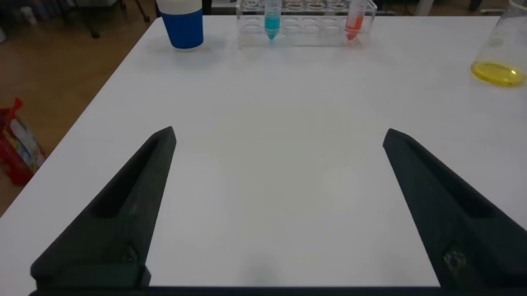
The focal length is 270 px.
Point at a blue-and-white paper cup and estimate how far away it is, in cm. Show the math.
Position in the image: (182, 13)
Endpoints: (165, 24), (202, 24)
Span in the image = 202 − 165 = 37 px
True span ≈ 6.1 cm
Depth = focal length × true span / span in the image = 270 × 6.1 / 37 = 44.5 cm
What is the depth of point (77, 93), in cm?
164.1
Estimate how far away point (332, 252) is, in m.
0.227
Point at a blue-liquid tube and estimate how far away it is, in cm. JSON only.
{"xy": [272, 20], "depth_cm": 45.8}
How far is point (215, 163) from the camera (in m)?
0.297
